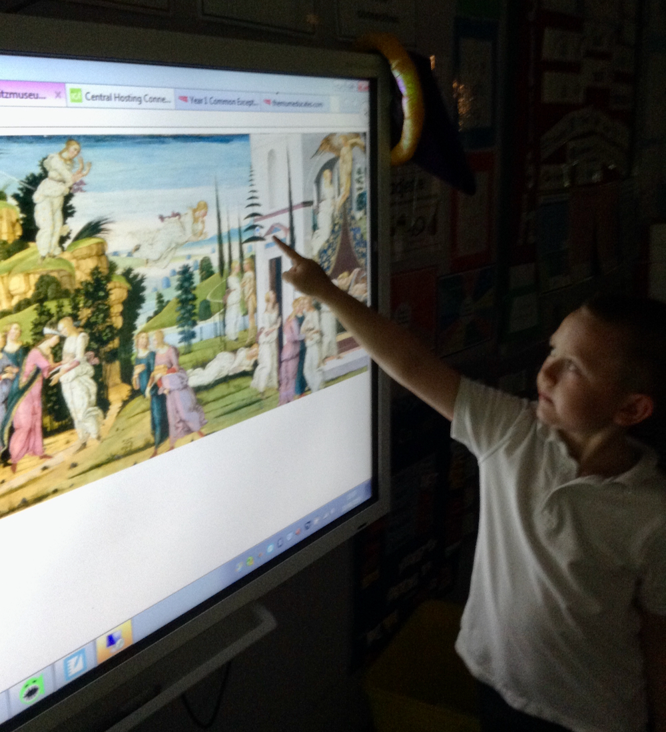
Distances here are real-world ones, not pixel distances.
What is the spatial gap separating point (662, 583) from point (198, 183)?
0.74m

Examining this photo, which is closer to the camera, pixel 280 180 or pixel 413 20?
pixel 280 180

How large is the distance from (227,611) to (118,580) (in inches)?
7.3

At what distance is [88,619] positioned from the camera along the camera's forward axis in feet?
2.34

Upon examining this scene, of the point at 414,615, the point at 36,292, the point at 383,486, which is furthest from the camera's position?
the point at 414,615

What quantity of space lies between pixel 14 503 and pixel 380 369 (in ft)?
1.87

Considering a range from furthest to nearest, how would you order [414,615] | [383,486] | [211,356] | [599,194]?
[599,194]
[414,615]
[383,486]
[211,356]

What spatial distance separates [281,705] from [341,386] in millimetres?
617

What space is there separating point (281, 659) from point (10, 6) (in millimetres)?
1031

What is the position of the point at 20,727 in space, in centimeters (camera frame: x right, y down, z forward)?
(-31, 35, 67)

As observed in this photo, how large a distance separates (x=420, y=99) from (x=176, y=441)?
583 millimetres

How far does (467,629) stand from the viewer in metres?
1.05

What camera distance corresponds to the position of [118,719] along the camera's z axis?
2.62ft

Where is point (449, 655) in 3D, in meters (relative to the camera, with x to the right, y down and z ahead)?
(0.25, 0.61, 1.44)

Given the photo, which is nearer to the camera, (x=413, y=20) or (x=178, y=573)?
(x=178, y=573)

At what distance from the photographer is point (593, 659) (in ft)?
3.05

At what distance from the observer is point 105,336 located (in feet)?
2.23

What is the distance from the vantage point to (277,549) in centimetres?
94

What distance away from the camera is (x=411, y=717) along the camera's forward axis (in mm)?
1228

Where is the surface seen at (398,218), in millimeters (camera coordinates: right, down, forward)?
(117, -263, 1221)

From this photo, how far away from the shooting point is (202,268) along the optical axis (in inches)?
30.1

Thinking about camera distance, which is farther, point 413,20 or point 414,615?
point 414,615

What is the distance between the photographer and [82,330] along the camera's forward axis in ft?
2.16
